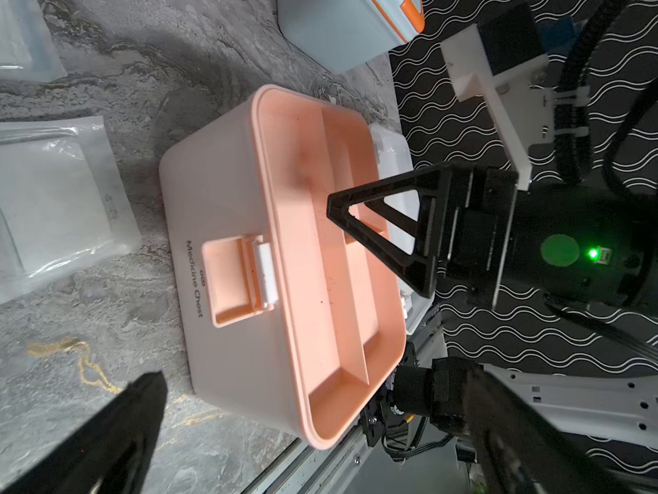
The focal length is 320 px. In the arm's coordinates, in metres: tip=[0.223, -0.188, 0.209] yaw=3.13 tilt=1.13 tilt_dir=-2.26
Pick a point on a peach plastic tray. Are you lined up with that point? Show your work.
Peach plastic tray: pixel (283, 342)
Going straight down, the gripper lands at: (78, 355)
Gap right in the picture ≈ 0.063 m
Gap up in the picture ≈ 0.008 m
Picture right, in the arm's axes = (cos(yaw), sin(yaw)) = (cos(3.13), sin(3.13)) = (-1.000, 0.012)
Picture up, in the arm's axes = (-sin(yaw), cos(yaw)) = (-0.012, -1.000)
Move = gap right × picture right + gap up × picture up = 0.063 × (-1.000, 0.012) + 0.008 × (-0.012, -1.000) = (-0.063, -0.007) m
Goal = tip + move = (0.223, -0.188) + (-0.063, -0.007) = (0.160, -0.195) m
Distance to move = √((-0.063)² + (-0.007)²) = 0.063 m
Lined up (within 0.02 m)? 0.063 ≥ 0.02, so no
